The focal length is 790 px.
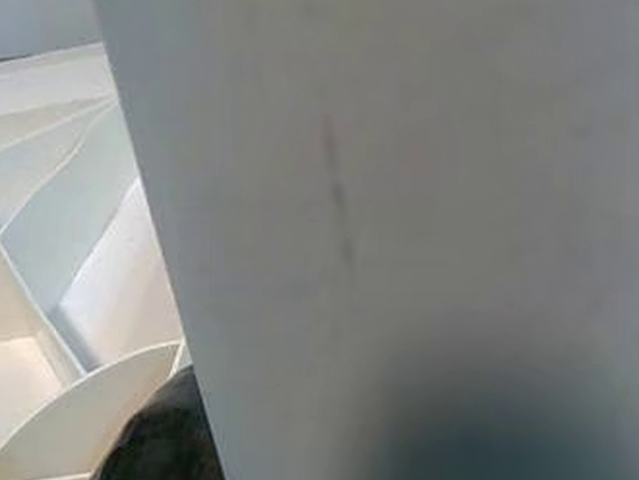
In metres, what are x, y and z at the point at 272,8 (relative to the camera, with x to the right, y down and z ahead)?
(-0.003, -0.015, 0.051)

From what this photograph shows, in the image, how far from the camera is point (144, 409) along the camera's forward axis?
7.3 centimetres

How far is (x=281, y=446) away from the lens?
2.16 inches

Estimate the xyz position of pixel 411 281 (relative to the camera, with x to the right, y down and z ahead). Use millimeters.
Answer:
(6, 3, 51)

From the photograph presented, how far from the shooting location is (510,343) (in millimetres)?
51

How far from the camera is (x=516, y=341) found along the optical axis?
51mm

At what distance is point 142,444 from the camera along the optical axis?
0.066 m

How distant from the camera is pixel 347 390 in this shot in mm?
52

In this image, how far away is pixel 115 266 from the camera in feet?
0.851

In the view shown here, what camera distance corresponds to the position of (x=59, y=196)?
0.287 meters

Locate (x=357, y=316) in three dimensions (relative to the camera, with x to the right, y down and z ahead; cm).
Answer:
(0.3, 0.5, 5.2)

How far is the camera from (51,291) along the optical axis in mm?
245
